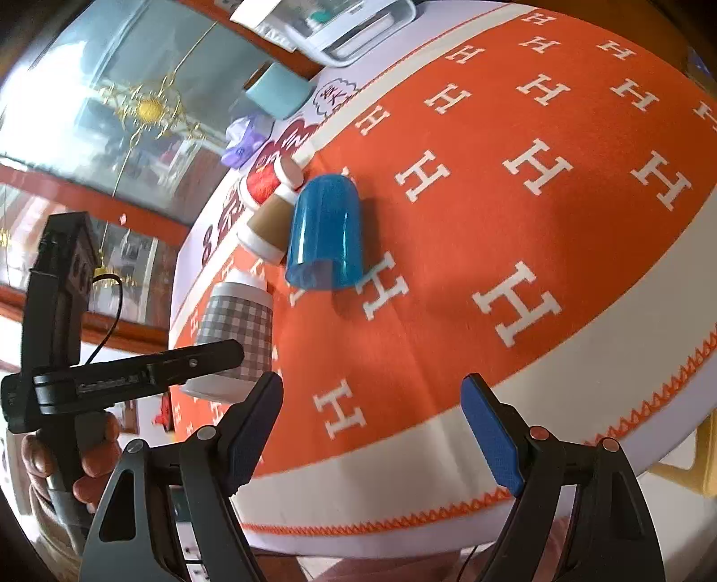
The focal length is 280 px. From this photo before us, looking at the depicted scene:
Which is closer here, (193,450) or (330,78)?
(193,450)

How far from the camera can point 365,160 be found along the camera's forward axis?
310mm

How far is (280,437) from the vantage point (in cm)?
28.6

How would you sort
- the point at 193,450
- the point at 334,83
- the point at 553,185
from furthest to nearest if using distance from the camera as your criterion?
the point at 334,83
the point at 553,185
the point at 193,450

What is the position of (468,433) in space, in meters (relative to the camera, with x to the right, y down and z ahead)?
(0.071, 0.091, 0.174)

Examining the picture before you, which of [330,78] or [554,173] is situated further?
[330,78]

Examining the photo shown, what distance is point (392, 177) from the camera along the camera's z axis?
27.6 centimetres

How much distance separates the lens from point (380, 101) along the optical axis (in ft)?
1.090

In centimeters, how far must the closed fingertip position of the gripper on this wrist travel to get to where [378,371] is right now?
10.5

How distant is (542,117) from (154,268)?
190.5 centimetres

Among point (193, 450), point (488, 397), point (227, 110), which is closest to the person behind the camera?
point (193, 450)

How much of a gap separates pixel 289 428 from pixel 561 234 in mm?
322

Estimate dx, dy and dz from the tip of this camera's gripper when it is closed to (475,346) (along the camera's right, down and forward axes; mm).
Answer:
(76, -7, 59)

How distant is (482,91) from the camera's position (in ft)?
0.750

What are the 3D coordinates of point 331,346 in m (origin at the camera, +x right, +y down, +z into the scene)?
(-0.037, 0.040, 0.270)

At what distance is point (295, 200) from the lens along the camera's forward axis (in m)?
0.303

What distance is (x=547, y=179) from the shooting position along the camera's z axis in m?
0.175

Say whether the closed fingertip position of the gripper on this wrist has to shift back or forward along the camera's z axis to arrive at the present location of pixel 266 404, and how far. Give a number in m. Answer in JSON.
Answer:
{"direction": "back", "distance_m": 0.031}

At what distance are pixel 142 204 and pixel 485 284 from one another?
1.046m

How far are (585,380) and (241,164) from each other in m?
0.807

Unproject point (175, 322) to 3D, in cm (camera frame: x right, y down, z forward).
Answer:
(-55.9, 4.6, 65.7)

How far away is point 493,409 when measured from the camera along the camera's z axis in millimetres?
87

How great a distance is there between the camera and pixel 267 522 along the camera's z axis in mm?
270

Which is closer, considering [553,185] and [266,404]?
[266,404]

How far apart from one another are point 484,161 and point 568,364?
0.188 metres

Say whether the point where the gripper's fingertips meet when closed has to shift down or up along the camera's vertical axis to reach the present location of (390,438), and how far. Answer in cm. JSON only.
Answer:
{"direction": "down", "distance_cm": 7.2}

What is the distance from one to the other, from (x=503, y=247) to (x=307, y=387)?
23.0 cm
